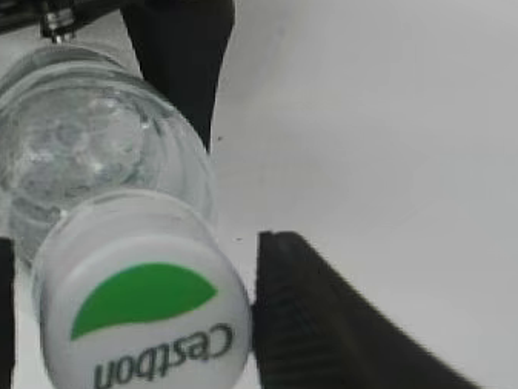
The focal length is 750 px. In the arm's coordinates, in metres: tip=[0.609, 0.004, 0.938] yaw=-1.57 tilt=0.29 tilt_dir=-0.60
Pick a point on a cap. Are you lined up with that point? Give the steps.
Cap: at (140, 319)
Where the gripper would land: (141, 292)
Gap right in the picture ≈ -0.003 m
Gap up in the picture ≈ 0.003 m
Picture right, in the arm's axes = (cos(yaw), sin(yaw)) = (cos(-1.57), sin(-1.57)) = (0.001, -1.000)
Picture up, in the arm's axes = (-sin(yaw), cos(yaw)) = (1.000, 0.001)
Move = gap right × picture right + gap up × picture up = -0.003 × (0.001, -1.000) + 0.003 × (1.000, 0.001) = (0.003, 0.003) m
New position = tip + move = (0.609, 0.004) + (0.003, 0.003) = (0.612, 0.007) m
Length of the move = √(0.003² + 0.003²) = 0.004 m
Lined up (within 0.02 m)? 0.004 < 0.02, so yes
